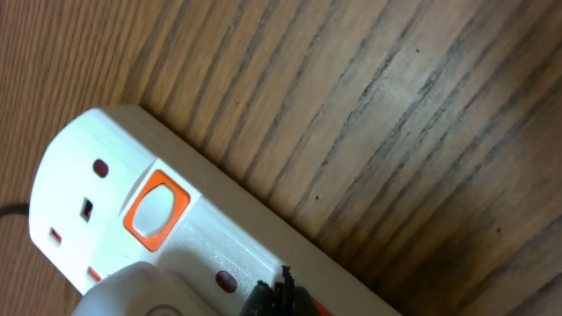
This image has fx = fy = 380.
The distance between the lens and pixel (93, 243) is 0.128 m.
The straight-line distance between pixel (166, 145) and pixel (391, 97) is 0.073 m.
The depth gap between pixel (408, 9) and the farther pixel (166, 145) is 0.032 m.
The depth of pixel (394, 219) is 0.105 m.
